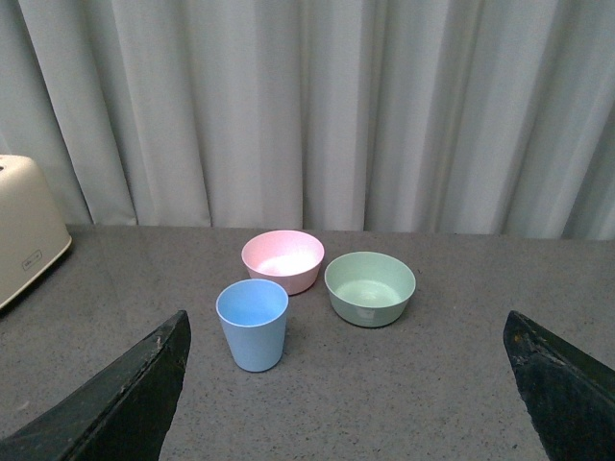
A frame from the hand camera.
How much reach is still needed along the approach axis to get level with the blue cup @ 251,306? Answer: 27.2 centimetres
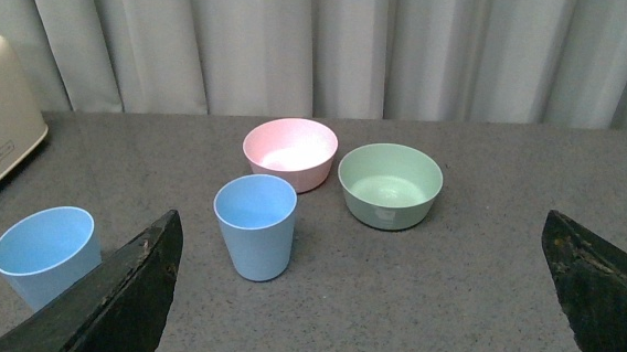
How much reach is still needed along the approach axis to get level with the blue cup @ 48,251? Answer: 20.2 centimetres
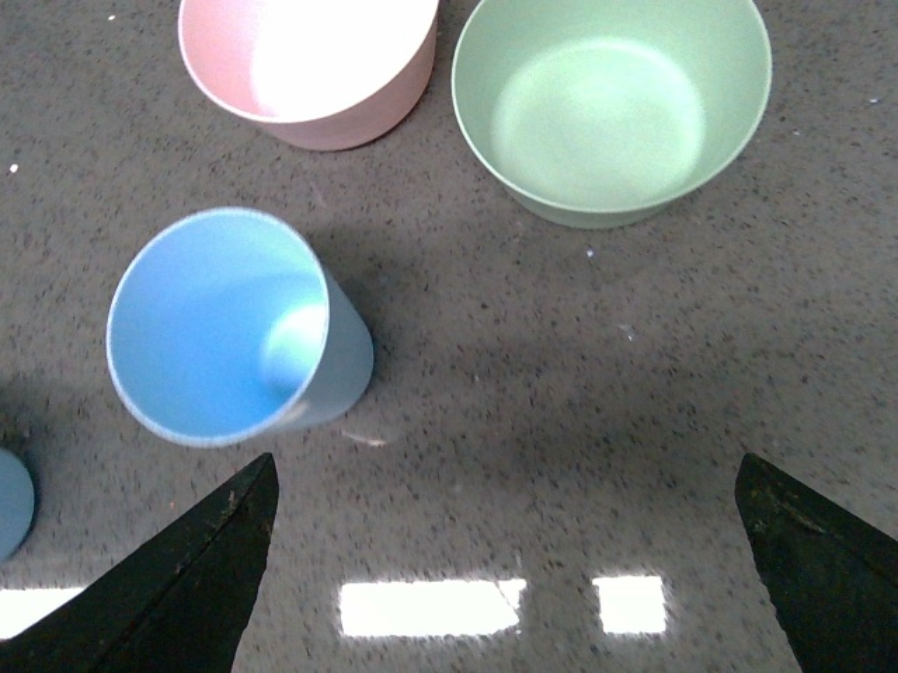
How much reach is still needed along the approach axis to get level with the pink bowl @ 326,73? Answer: 22.6 centimetres
